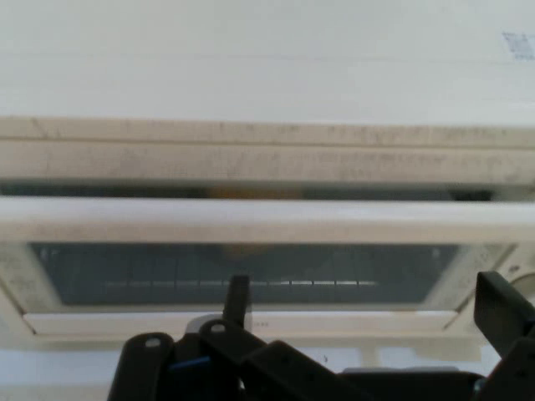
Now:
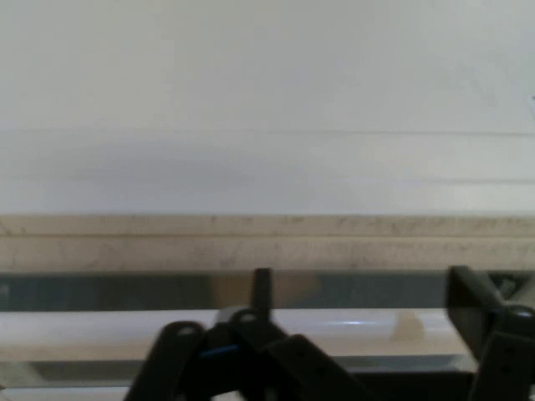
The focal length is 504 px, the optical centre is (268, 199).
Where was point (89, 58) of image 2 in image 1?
out of view
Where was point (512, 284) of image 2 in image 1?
[483, 198]
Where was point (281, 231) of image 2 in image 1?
[279, 140]
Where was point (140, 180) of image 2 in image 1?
[158, 94]
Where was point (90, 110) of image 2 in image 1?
[112, 40]
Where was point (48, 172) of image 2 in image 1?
[78, 86]
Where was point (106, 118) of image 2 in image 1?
[126, 46]
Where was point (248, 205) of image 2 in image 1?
[251, 115]
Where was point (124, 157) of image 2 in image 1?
[144, 77]
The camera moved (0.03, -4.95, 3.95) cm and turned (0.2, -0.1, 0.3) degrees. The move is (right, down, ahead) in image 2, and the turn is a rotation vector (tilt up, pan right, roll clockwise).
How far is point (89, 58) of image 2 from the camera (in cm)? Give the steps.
Match in image 1: out of view, so can't triangulate
Estimated depth ≈ 31.0 cm
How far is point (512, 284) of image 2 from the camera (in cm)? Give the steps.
Match in image 1: (483, 198)
Lens distortion: small
Corrected for the turn = (483, 198) rotated by (-0.2, 0.1, -0.3) degrees = (484, 199)
Disparity in y = 199 - 284 = -85 px
Pixels from centre = 199 - 199 = 0 px
Depth = (focal length · move down - pixels from centre · move ahead) / disparity = (504 · (-4.95) - 0 · 3.95) / (-85) = (-2494.8 - 0) / (-85) = -2494.8 / (-85) = 29.4 cm
